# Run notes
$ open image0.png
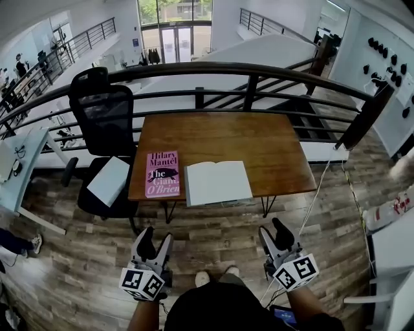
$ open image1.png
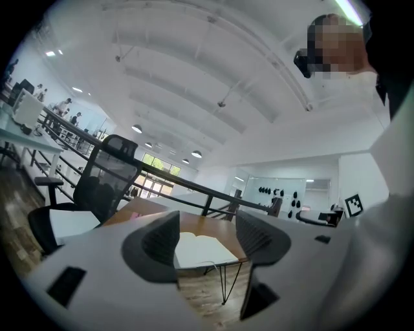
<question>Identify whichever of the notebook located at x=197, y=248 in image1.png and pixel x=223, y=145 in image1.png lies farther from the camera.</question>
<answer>Pixel x=223, y=145 in image1.png.</answer>
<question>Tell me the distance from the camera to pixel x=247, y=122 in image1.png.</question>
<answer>Approximately 3.43 metres.</answer>
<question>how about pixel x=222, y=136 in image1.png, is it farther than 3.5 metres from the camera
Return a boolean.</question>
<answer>True</answer>
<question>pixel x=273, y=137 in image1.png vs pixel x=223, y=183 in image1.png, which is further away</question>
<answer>Pixel x=223, y=183 in image1.png.</answer>
